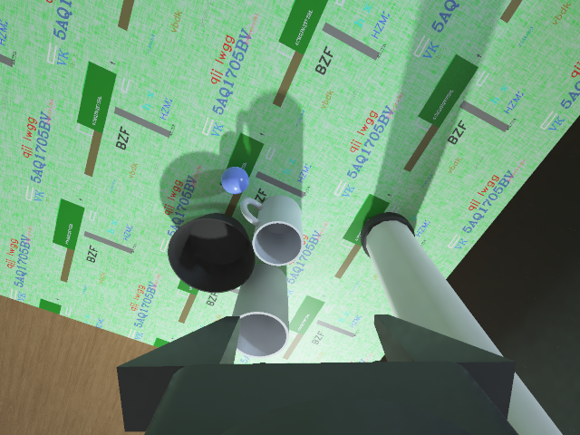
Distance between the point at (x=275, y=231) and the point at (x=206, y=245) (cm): 12.6
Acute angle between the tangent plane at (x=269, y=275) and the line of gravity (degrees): 3
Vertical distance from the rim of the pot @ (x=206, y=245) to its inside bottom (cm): 5.7
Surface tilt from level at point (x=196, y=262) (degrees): 72
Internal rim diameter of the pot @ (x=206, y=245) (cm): 13.6
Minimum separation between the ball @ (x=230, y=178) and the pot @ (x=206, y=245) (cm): 4.1
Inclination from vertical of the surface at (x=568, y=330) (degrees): 0
